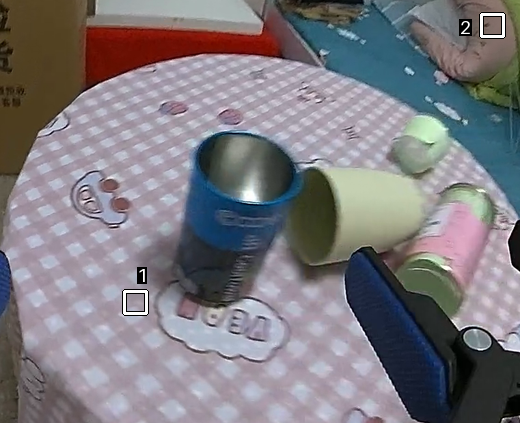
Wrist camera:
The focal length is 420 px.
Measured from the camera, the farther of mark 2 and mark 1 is mark 2.
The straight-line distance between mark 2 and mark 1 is one hundred sixty-one centimetres.
